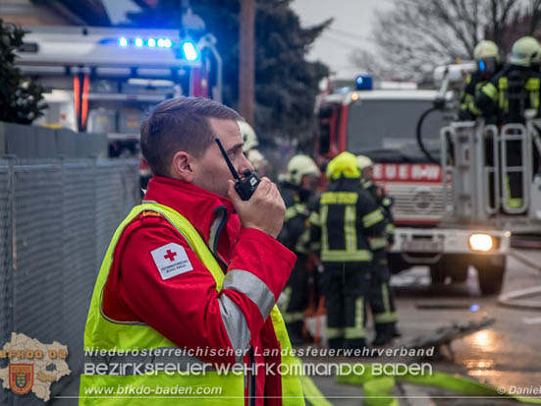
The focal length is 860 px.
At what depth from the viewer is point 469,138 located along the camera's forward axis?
1003cm

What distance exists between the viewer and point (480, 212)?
9.90m

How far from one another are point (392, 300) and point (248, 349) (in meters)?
7.74

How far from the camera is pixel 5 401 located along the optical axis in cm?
414

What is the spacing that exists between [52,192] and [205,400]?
12.1ft

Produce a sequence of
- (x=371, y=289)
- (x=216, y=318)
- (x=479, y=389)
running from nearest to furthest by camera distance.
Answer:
1. (x=216, y=318)
2. (x=479, y=389)
3. (x=371, y=289)

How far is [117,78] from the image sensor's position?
33.3 ft

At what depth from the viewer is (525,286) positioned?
1406 centimetres

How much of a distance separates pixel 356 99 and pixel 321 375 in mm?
6717

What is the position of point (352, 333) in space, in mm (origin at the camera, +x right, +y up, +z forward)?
(796, -1261, 8273)

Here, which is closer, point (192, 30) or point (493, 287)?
point (192, 30)

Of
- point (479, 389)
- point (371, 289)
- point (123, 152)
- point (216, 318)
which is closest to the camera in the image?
point (216, 318)

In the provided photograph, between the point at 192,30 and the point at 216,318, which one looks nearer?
the point at 216,318

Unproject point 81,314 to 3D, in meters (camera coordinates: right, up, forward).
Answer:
(-1.46, -0.86, 6.63)

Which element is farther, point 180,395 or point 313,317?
point 313,317

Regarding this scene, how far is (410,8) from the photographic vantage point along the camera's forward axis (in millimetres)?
32912

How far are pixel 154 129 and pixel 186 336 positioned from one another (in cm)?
56

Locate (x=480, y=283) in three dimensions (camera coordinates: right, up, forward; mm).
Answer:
(3093, -1185, 12592)

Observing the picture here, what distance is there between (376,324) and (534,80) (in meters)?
3.10

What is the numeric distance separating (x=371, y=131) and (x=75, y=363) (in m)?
7.68

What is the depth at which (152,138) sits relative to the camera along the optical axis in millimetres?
2244

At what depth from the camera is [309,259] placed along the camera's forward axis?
9.75m

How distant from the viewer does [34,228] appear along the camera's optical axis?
5062 mm
